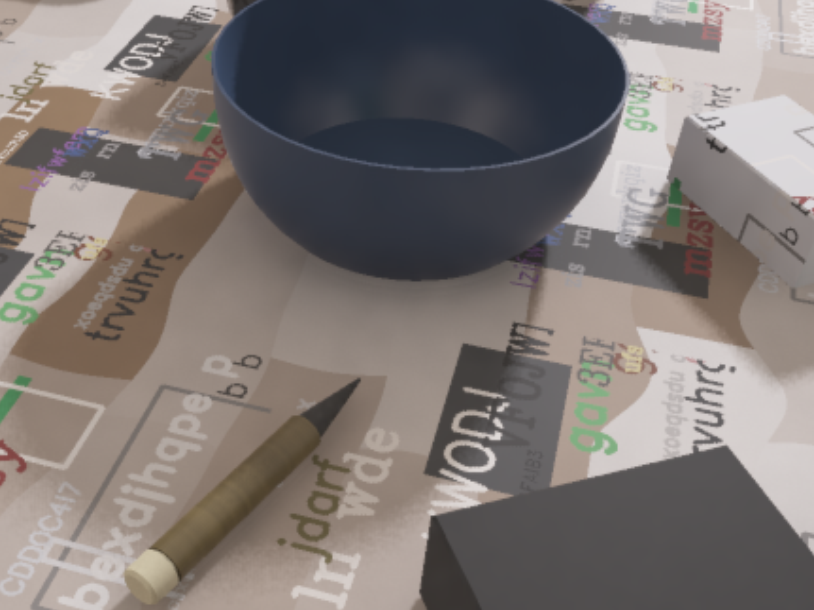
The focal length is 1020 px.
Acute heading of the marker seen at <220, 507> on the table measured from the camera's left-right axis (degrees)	57 deg
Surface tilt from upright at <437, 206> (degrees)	4 deg
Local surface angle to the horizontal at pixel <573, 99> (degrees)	75 deg
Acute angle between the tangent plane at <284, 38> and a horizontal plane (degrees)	82 deg
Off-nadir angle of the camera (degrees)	50 deg
